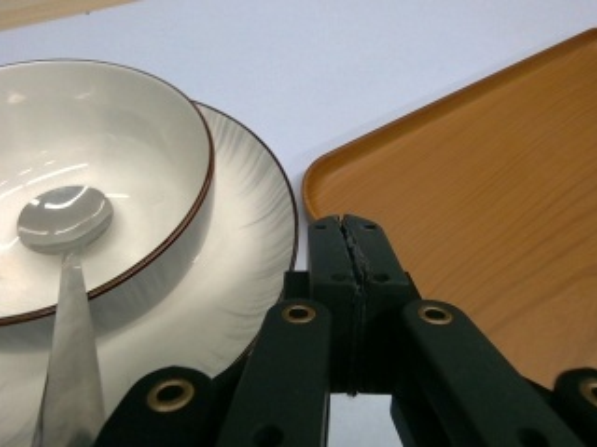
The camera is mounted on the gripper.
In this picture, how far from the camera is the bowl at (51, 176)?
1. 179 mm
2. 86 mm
1

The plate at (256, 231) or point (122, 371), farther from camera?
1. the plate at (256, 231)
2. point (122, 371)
1

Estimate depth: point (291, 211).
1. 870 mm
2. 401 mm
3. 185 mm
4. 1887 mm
3

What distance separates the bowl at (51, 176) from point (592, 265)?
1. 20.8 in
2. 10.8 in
2

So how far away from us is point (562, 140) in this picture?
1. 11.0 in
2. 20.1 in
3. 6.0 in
1

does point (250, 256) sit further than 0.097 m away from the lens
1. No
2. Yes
2

